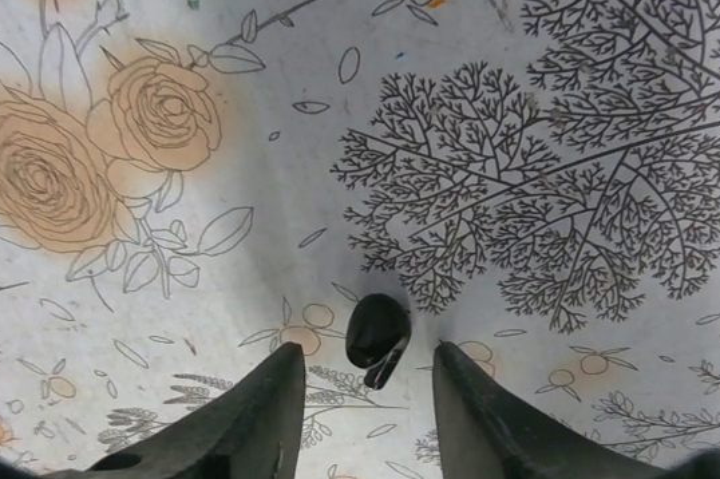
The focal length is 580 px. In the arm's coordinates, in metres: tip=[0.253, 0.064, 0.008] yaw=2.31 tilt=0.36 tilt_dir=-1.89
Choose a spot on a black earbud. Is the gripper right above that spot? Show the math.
Black earbud: pixel (379, 332)
Spot straight below the gripper: (367, 353)
Error right in the picture ≈ 0.003 m
Error up in the picture ≈ 0.008 m
Picture right, in the arm's axes = (cos(yaw), sin(yaw)) = (cos(2.31), sin(2.31)) = (-0.674, 0.739)
Picture up, in the arm's axes = (-sin(yaw), cos(yaw)) = (-0.739, -0.674)
Move = error right * picture right + error up * picture up = 0.003 * (-0.674, 0.739) + 0.008 * (-0.739, -0.674) = (-0.008, -0.003) m
Target = tip + move = (0.253, 0.064) + (-0.008, -0.003) = (0.245, 0.061) m
Length of the move = sqrt((-0.008)^2 + (-0.003)^2) = 0.009 m
Lined up (within 0.02 m)? 0.009 < 0.02, so yes
